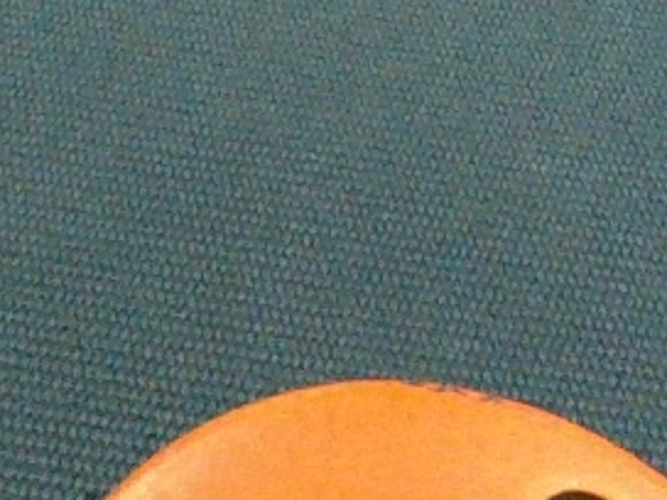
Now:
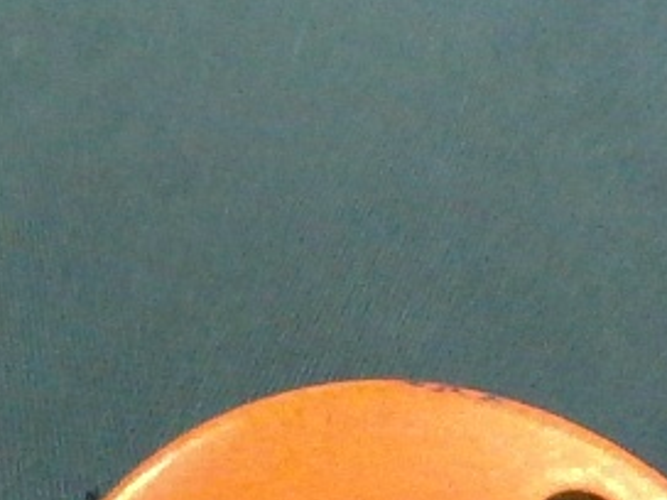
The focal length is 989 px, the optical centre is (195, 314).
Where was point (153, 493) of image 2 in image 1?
moved
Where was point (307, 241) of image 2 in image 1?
[450, 22]
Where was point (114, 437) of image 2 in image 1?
[186, 270]
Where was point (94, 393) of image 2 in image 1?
[159, 208]
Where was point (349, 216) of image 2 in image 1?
out of view
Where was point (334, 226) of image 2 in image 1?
[486, 5]
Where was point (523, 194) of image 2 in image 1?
out of view
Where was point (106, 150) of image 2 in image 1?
out of view
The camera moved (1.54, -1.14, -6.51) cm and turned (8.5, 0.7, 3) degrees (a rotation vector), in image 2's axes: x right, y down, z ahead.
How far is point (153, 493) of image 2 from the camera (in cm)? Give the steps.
Same point in image 1: it moved, so can't triangulate
Depth: about 6.9 cm
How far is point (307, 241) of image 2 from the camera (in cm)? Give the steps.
Same point in image 1: (450, 22)
Lens distortion: small
Corrected for the turn = (450, 22) rotated by (-8.5, -0.7, -3) degrees = (418, 164)
Shift in x = 418 - 307 = 111 px
Pixels from centre = 418 - 195 = 223 px
Depth = (focal length * move right - pixels from centre * move ahead) / shift = (989 * 1.54 - 223 * (-6.51)) / 111 = (1523.06 - (-1451.73)) / 111 = 2974.79 / 111 = 26.8 cm
